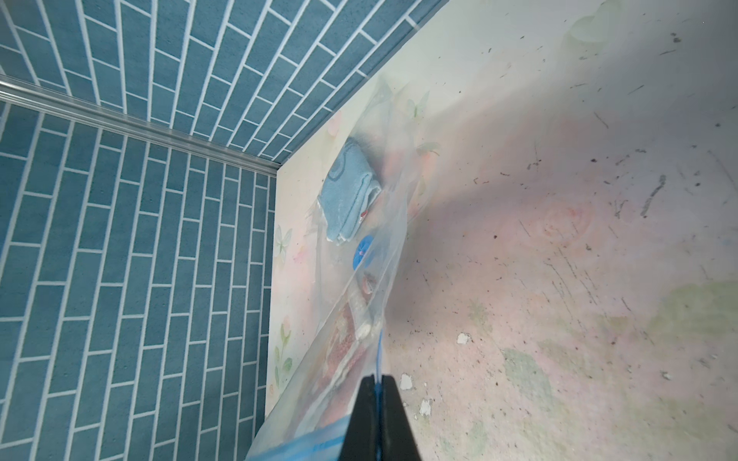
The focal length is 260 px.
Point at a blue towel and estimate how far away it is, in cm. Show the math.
Pixel: (352, 188)
Edge pixels: (326, 232), (366, 160)
Apparent span = sqrt((366 - 326)^2 + (232 - 160)^2) = 82 px
Real span: about 12.9 cm
Depth = focal length * real span / apparent span = 260 * 12.9 / 82 = 40.9 cm
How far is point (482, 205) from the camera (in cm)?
27.5
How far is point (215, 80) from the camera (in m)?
0.503
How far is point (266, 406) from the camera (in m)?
0.657
